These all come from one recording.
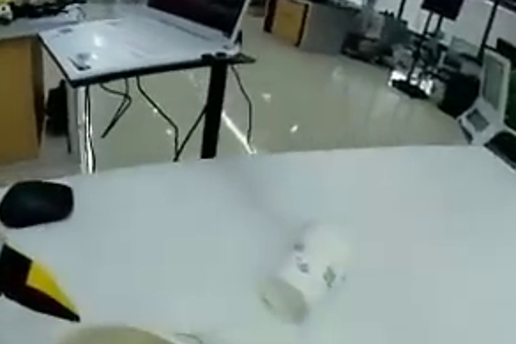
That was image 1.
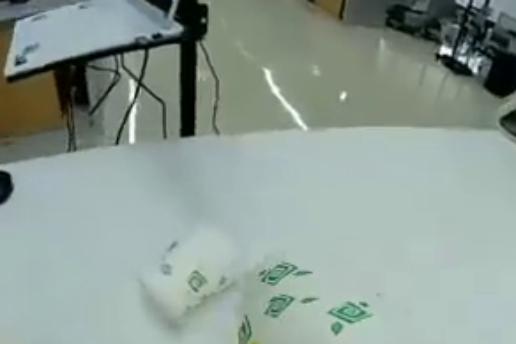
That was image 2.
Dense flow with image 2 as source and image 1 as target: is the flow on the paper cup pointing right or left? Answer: right
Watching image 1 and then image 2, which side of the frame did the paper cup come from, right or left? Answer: right
